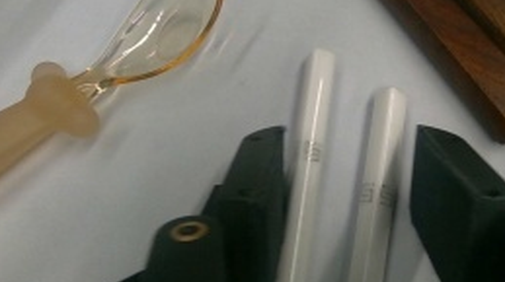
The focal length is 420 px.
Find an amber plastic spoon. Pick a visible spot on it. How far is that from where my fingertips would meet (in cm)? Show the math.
Where the fingertips would meet: at (348, 161), depth ≈ 11.4 cm
Amber plastic spoon: at (153, 18), depth ≈ 13.6 cm
Ahead = object depth − fingertip depth = 13.6 − 11.4 = 2.2 cm
Right of the fingertips ≈ -6.1 cm
Down from the fingertips ≈ -4.5 cm
Straight-line distance = √(ahead² + right² + down²) = √(2.2² + (-6.1)² + (-4.5)²) = 7.9 cm
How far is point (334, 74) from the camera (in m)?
0.127
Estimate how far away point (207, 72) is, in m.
0.129
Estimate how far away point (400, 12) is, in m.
0.133
